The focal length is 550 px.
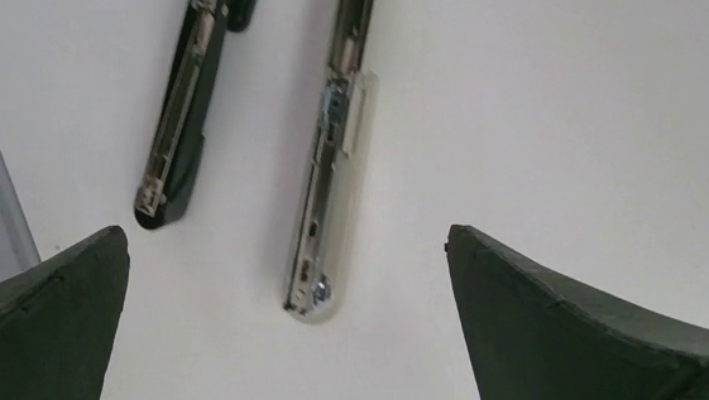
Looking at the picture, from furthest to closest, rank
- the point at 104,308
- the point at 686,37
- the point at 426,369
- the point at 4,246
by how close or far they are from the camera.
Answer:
the point at 4,246
the point at 426,369
the point at 686,37
the point at 104,308

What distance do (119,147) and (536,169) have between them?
0.268 metres

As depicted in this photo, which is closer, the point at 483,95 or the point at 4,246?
the point at 483,95

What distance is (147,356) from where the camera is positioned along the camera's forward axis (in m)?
0.366

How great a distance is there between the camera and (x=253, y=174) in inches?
13.45

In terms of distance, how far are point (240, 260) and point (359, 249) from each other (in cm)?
7.8

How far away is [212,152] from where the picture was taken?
34.8 centimetres

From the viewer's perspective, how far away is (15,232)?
41.8 centimetres

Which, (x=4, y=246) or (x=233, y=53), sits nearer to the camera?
(x=233, y=53)

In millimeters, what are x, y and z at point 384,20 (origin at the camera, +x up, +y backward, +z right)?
(105, -318, 17)

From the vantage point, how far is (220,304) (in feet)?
1.153

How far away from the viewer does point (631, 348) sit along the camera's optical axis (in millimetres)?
76

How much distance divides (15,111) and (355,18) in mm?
272

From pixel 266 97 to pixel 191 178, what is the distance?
0.232ft

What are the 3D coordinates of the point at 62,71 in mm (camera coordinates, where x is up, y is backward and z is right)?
(94, -372, -213)

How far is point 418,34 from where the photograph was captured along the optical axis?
0.314 meters

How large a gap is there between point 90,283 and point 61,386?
0.075ft

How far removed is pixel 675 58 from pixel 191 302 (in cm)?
31.0

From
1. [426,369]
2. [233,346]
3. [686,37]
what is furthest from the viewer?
[233,346]

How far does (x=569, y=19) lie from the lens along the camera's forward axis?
0.296 meters

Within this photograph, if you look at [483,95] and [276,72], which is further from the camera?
[276,72]

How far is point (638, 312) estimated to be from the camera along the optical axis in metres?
0.094

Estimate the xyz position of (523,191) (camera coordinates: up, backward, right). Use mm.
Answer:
(5, -306, 90)
